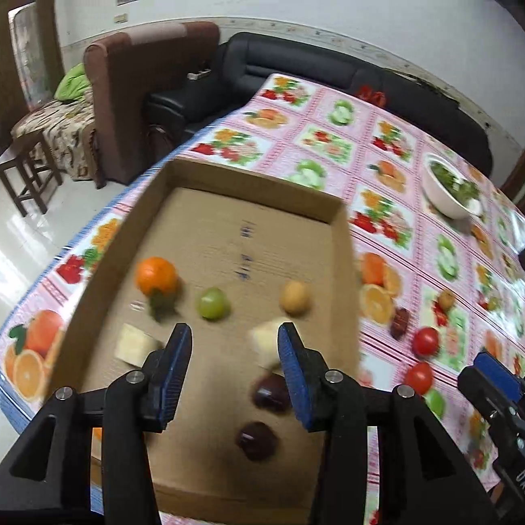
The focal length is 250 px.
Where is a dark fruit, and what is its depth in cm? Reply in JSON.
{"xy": [400, 322], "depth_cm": 20.0}
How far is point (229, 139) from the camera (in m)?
0.356
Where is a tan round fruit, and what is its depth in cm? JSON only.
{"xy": [295, 298], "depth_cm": 19.7}
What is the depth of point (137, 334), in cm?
15.6
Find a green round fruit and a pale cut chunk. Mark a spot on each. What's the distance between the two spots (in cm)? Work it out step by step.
Green round fruit: at (212, 303), depth ≈ 18.8 cm
Pale cut chunk: at (135, 343), depth ≈ 15.3 cm
Difference across the image ≈ 5.5 cm
Depth difference = 18.8 - 15.3 = 3.5 cm
Straight-line distance = √(difference across the image² + depth difference²) = √(5.5² + 3.5²) = 6.5 cm
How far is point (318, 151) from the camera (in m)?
0.362
